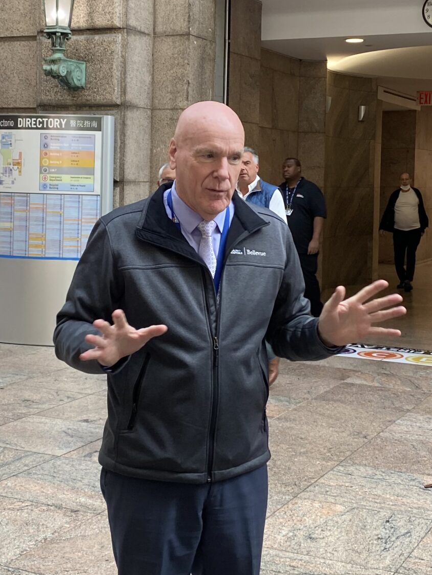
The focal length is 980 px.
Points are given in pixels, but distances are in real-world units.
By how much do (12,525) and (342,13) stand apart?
7478mm

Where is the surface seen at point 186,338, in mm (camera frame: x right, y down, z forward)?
(-84, 142, 2766)

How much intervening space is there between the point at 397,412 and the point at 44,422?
8.60 feet

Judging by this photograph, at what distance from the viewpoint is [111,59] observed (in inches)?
371

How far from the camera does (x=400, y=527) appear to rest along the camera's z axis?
16.5 feet

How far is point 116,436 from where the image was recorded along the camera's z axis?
9.27 feet

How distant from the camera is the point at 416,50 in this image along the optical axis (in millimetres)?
13121

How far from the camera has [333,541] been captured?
4.83 metres

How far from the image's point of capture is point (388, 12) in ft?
33.5

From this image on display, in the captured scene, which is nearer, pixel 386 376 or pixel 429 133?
pixel 386 376

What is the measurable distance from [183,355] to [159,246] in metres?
0.32

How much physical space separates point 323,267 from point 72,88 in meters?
5.80

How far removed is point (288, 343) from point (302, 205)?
8.26m

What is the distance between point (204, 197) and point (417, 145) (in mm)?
18947

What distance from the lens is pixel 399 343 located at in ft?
35.4

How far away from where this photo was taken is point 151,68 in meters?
9.85

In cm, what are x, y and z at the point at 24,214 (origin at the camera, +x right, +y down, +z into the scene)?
(-193, -74, 979)

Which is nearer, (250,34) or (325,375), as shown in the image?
(325,375)

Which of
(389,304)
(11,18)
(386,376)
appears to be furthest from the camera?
(11,18)

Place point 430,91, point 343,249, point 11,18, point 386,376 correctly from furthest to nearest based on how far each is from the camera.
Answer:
point 430,91, point 343,249, point 11,18, point 386,376

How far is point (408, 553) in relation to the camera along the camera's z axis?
4.69 meters

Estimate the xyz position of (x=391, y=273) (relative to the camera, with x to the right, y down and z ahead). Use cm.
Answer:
(343, -29, 1917)
